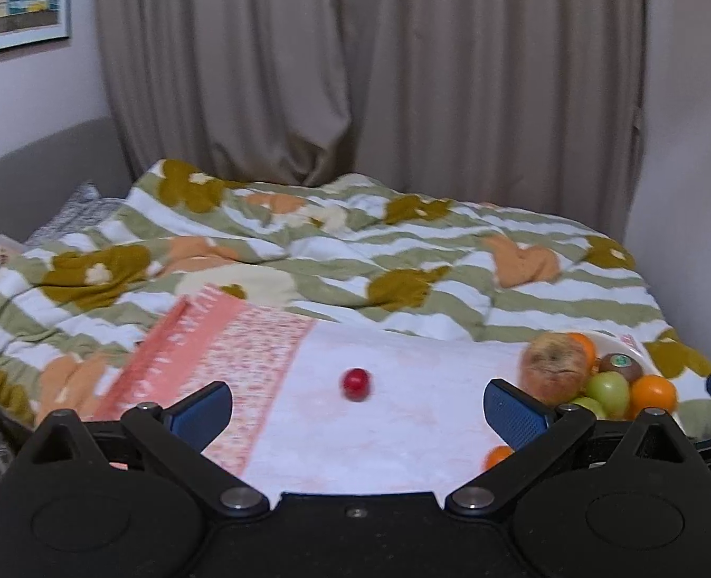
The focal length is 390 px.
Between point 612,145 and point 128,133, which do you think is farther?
point 128,133

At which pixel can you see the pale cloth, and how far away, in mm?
[398, 434], 366 mm

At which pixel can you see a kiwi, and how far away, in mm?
(619, 366), 366 mm

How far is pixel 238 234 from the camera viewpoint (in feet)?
3.473

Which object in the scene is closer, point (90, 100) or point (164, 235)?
point (164, 235)

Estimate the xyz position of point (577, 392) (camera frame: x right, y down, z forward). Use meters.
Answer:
(0.211, 0.098, 0.324)

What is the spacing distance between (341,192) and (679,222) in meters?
1.133

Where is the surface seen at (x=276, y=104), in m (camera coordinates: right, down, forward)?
(-0.288, -0.676, 1.318)

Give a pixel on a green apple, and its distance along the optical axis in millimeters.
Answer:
(608,392), 332 millimeters

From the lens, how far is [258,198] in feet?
3.861

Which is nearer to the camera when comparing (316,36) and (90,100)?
(316,36)

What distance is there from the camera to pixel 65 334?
755 millimetres

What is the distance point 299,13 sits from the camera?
3.611 ft

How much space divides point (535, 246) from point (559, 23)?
0.836m

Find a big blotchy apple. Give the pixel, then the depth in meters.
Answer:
(554, 367), 0.326 meters

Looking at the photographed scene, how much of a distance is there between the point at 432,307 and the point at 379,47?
0.971 m

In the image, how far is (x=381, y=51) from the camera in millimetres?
1195

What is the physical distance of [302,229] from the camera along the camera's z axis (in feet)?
3.546

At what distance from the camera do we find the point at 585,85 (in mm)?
1125

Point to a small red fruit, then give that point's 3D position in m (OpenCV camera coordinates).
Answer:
[357, 383], at (0.002, 0.098, 0.400)

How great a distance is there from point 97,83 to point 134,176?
0.490 meters

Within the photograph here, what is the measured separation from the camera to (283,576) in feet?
0.143

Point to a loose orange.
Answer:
(498, 456)
